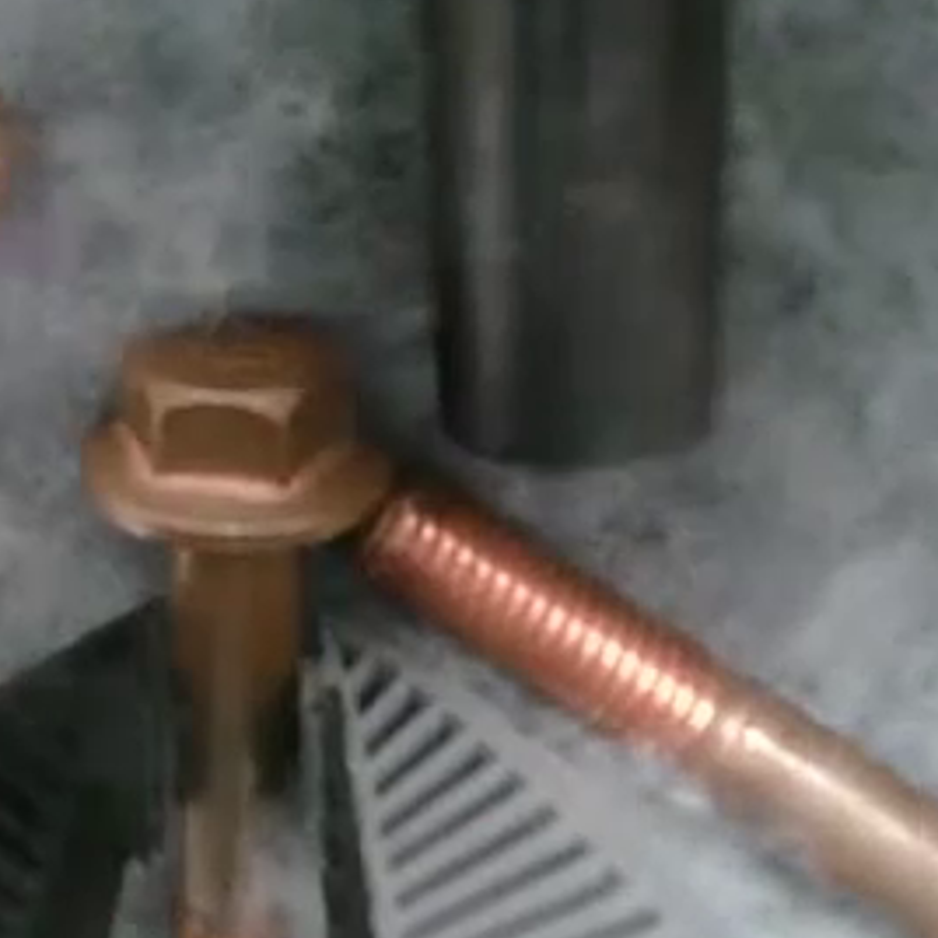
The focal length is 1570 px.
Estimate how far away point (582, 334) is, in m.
0.093
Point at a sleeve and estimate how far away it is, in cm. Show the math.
Position in the image: (572, 180)
Edge pixels: (428, 169), (722, 169)
Span in the image = 722 - 428 = 294 px
True span ~ 1.7 cm
Distance from the camera = focal length * true span / span in the image = 1570 * 1.7 / 294 = 9.1 cm
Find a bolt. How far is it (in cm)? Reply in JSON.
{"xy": [232, 470], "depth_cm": 9.8}
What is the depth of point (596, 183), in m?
0.090
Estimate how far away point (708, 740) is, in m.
0.108
